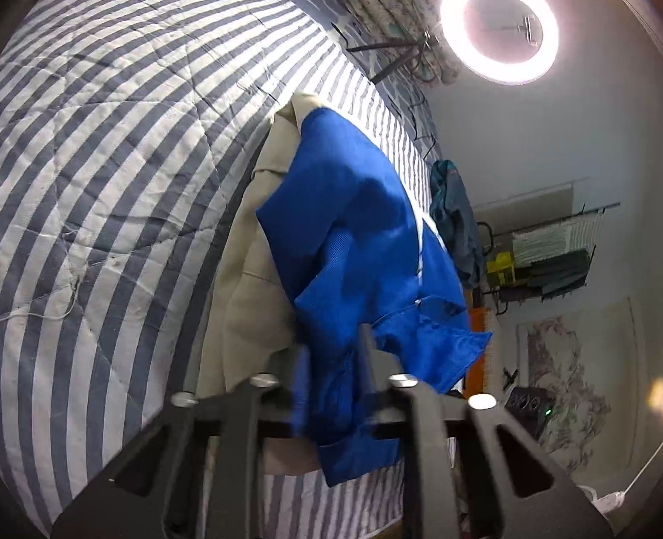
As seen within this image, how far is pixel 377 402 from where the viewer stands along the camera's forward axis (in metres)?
0.073

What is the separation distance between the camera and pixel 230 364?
0.122 metres

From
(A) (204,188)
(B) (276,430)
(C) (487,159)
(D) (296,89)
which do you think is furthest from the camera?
(C) (487,159)

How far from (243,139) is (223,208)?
0.065 metres

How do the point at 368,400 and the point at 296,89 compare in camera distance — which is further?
the point at 296,89

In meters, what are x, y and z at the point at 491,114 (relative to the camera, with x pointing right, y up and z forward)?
(1.048, 1.003, 1.262)

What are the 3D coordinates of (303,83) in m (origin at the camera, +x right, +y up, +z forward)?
(-0.033, 0.222, 0.257)

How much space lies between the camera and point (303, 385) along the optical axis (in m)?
0.081

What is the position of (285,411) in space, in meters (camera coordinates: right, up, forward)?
(-0.013, -0.042, 0.068)

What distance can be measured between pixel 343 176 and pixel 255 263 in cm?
6.5

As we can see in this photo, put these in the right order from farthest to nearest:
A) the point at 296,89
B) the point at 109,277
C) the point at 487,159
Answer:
the point at 487,159 > the point at 296,89 > the point at 109,277

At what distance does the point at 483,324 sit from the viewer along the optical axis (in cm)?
170.5

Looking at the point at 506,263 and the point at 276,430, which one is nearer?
the point at 276,430

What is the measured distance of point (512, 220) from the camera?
2.050 meters

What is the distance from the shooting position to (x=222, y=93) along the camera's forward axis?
0.559 feet

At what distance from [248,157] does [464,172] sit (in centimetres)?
205.0

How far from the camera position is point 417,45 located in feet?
1.219

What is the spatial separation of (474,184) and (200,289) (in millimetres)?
2231

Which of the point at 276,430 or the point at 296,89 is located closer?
the point at 276,430

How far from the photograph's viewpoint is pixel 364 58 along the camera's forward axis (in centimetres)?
49.6

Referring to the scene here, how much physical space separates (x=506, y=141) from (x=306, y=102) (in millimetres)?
1935

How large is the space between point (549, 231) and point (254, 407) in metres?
2.345

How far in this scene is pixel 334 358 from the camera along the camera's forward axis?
0.387 ft
